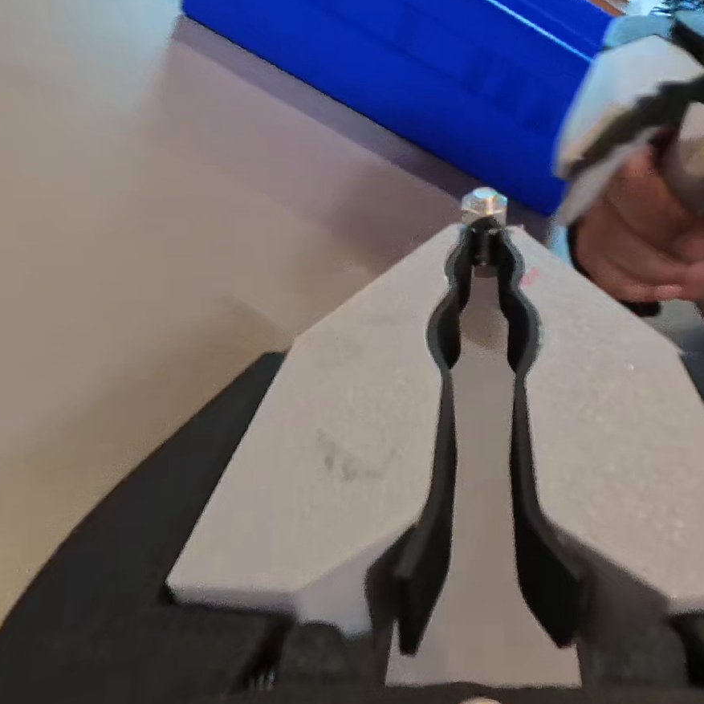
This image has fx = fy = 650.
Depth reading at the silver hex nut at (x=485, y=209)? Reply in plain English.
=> Somewhere near 5.2 in.
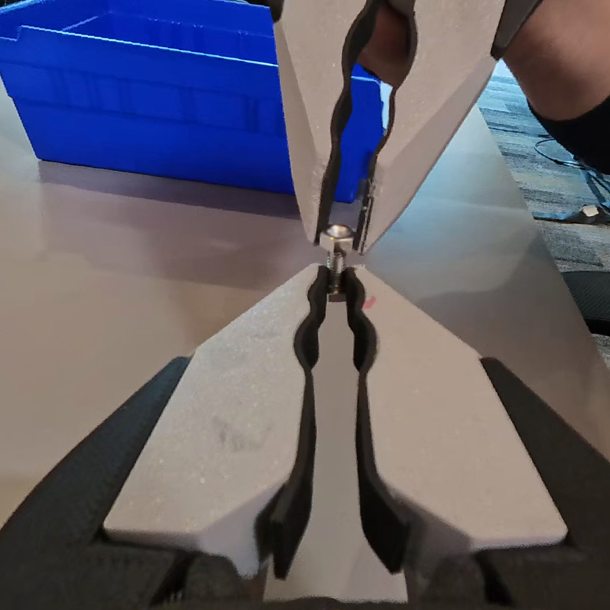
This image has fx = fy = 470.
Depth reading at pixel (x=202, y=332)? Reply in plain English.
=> Somewhere near 10.7 in.
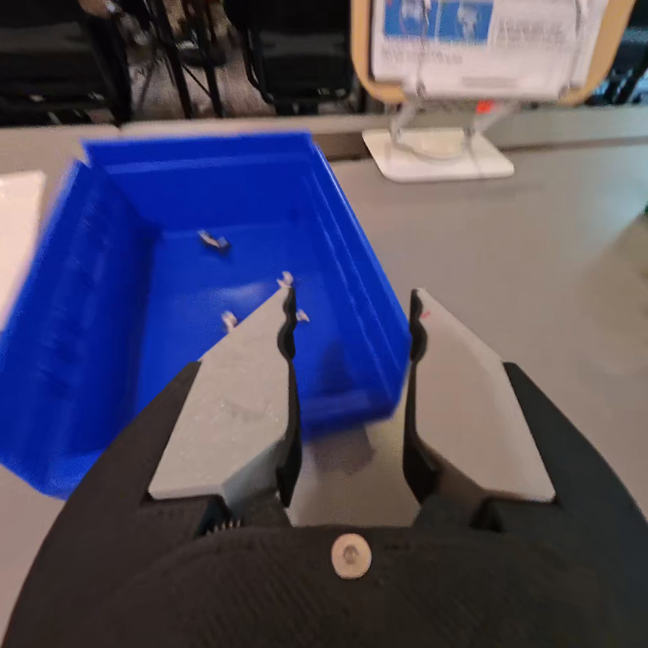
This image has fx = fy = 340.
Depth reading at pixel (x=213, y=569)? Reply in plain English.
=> Somewhere near 2.0 in.
